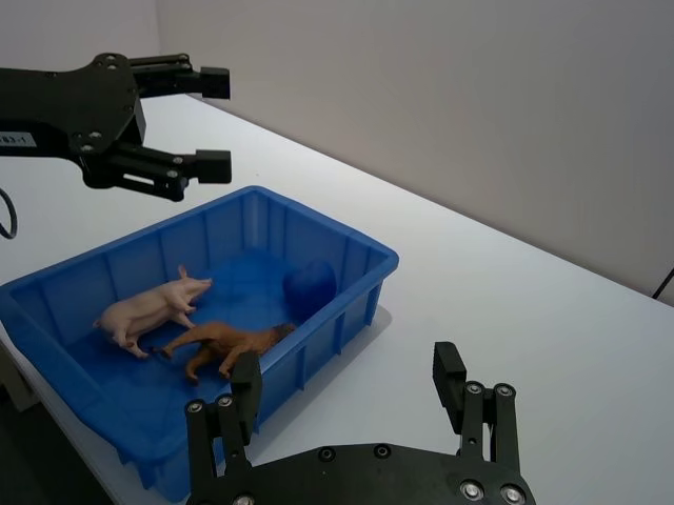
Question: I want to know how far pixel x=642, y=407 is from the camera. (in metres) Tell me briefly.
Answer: Pixel x=642, y=407 is at a depth of 0.338 m.

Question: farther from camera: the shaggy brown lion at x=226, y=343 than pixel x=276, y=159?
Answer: no

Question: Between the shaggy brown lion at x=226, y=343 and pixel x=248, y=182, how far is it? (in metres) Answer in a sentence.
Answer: A straight line from pixel x=248, y=182 to the shaggy brown lion at x=226, y=343 would be 0.316 m long.

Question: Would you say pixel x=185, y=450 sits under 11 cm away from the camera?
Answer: no

